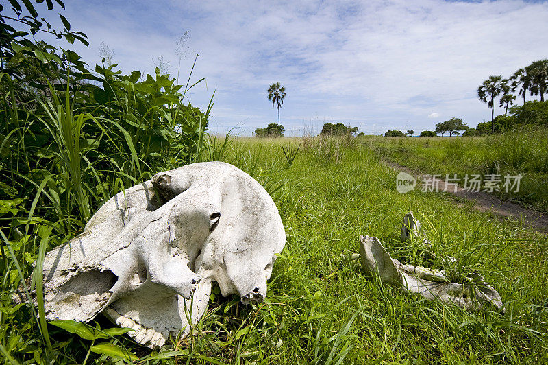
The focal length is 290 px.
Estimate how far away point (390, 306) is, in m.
1.114
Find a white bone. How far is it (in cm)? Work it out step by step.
Location: (167, 252)
Edges: (46, 302), (276, 209)
Apparent size = sqrt((276 - 46)**2 + (302 - 209)**2) = 248 px
Actual size ~ 79.9 cm
Depth = focal length * actual size / apparent size = 290 * 79.9 / 248 = 93.4 cm
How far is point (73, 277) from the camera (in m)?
0.813
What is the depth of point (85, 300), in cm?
81.1
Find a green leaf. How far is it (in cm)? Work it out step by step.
Location: (76, 328)
Edges: (52, 320), (96, 335)
Apparent size = sqrt((96 - 52)**2 + (335 - 320)**2) = 46 px
Actual size ~ 12.2 cm
Depth = focal length * actual size / apparent size = 290 * 12.2 / 46 = 76.9 cm
